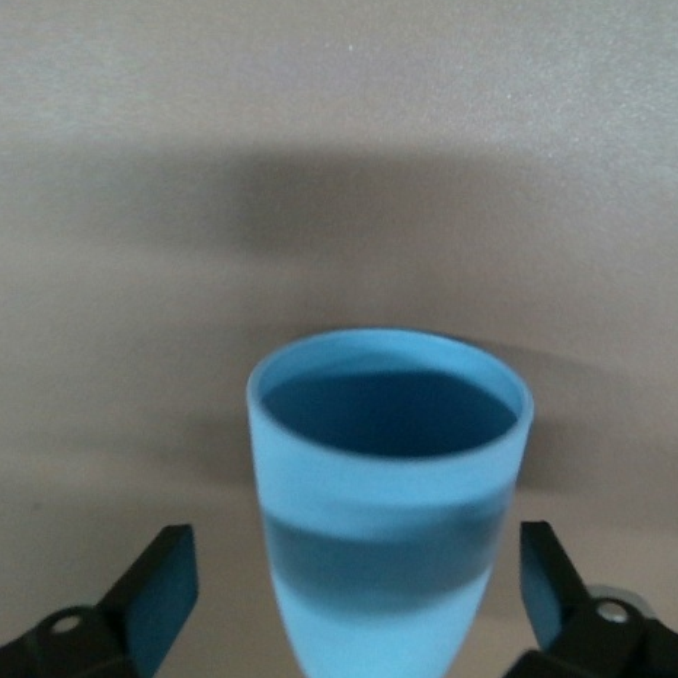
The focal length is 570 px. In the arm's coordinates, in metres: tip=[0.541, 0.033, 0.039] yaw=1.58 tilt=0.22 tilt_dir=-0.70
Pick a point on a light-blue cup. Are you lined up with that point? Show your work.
Light-blue cup: pixel (387, 432)
Going straight down, the gripper lands at: (359, 537)
Error right in the picture ≈ 0.002 m
Error up in the picture ≈ 0.016 m
Picture right, in the arm's axes = (cos(yaw), sin(yaw)) = (cos(1.58), sin(1.58)) = (-0.009, 1.000)
Picture up, in the arm's axes = (-sin(yaw), cos(yaw)) = (-1.000, -0.009)
Move = error right * picture right + error up * picture up = 0.002 * (-0.009, 1.000) + 0.016 * (-1.000, -0.009) = (-0.016, 0.002) m
Goal = tip + move = (0.541, 0.033) + (-0.016, 0.002) = (0.525, 0.035) m
Distance to move = sqrt((-0.016)^2 + 0.002^2) = 0.016 m
Lined up (within 0.02 m)? 0.016 < 0.02, so yes
